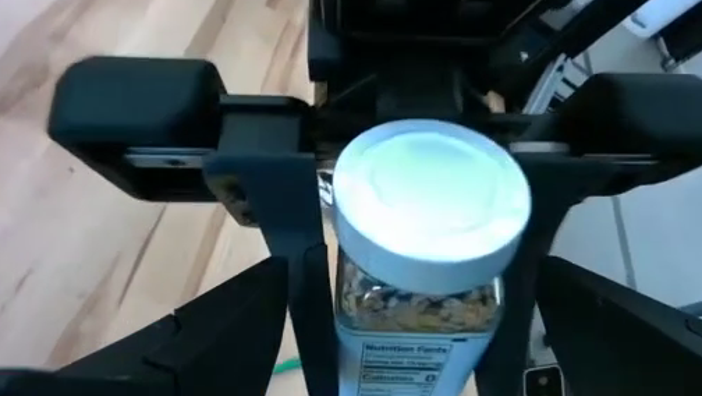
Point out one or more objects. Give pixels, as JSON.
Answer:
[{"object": "clear jar", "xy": [412, 306]}]

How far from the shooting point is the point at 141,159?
130 mm

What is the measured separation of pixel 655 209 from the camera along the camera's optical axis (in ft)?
8.432

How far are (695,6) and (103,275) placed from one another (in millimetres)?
4823

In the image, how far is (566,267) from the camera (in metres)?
0.095

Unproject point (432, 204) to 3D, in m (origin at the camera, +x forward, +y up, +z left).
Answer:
(0.093, -0.001, -0.017)

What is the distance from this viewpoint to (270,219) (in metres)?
0.118

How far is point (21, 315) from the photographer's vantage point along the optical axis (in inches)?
10.85

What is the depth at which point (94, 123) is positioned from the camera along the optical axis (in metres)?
0.110

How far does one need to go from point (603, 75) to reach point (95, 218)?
319 millimetres

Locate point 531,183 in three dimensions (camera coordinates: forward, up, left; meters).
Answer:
(0.118, 0.004, -0.048)

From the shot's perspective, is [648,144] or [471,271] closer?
[471,271]

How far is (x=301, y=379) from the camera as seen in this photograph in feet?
1.107

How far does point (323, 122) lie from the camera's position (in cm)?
13.0

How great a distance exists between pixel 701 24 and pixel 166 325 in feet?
15.907

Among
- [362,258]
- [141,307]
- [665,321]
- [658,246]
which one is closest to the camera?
[665,321]

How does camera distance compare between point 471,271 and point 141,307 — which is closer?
point 471,271

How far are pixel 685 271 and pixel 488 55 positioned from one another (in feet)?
9.877
